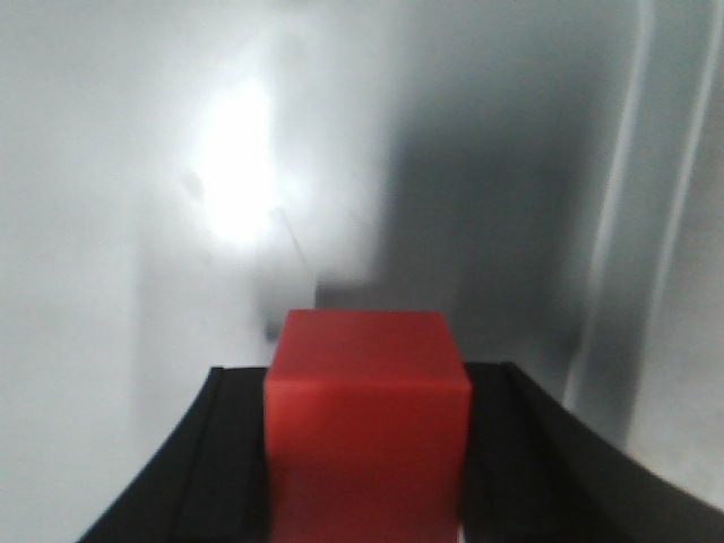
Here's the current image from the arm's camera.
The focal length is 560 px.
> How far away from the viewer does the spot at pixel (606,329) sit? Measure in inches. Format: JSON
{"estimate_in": 6.0}
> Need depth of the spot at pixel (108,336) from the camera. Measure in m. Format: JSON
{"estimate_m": 0.159}
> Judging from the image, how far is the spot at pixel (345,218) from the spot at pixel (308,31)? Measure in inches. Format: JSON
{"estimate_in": 1.9}
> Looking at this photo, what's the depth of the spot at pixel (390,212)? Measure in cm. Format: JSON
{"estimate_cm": 14.7}
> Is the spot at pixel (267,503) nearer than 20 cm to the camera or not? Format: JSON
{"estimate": true}
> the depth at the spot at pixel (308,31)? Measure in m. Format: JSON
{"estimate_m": 0.138}
